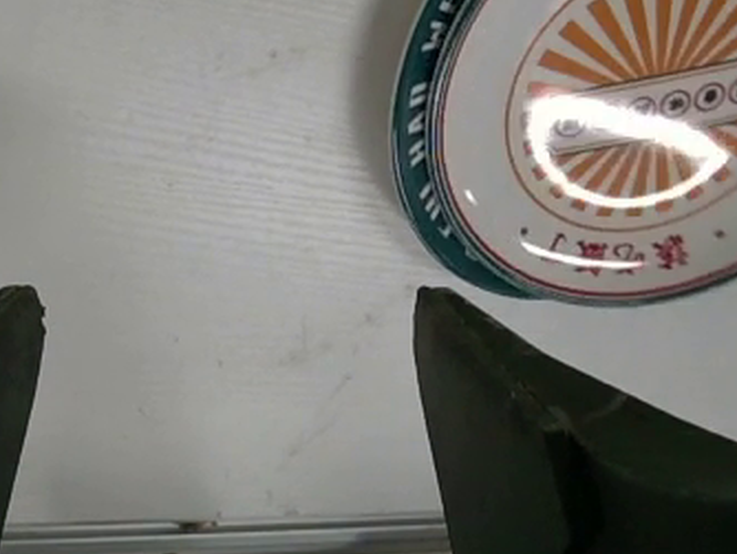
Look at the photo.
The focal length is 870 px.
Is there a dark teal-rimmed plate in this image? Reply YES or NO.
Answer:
YES.
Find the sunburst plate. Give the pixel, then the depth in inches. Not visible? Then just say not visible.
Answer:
column 691, row 67, 13 inches
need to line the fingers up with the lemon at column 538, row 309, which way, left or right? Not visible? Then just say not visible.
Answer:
not visible
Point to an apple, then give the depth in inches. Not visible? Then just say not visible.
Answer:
not visible
